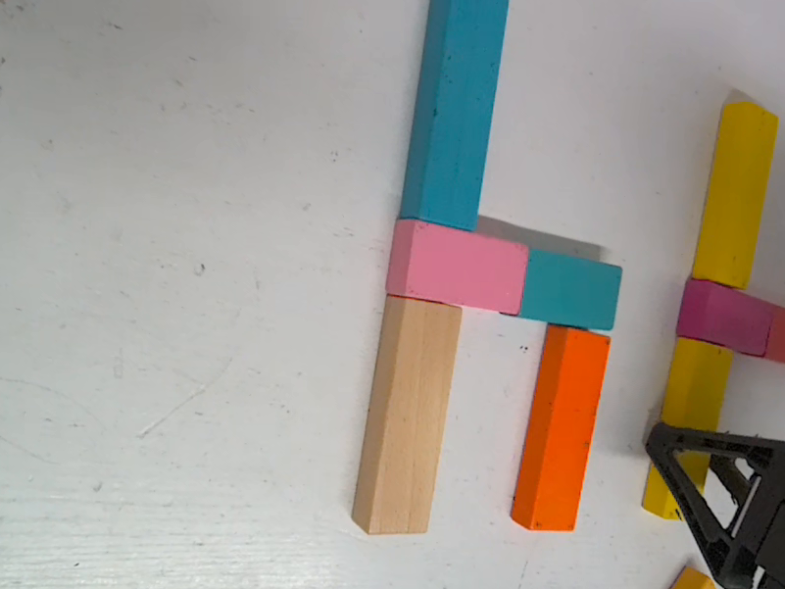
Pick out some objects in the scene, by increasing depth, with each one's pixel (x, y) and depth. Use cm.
- pink wooden block: [443, 265]; 26.3 cm
- natural wood block: [406, 423]; 26.5 cm
- blue wooden block: [560, 289]; 29.5 cm
- orange wooden block: [572, 368]; 30.5 cm
- pink wooden block: [711, 313]; 34.8 cm

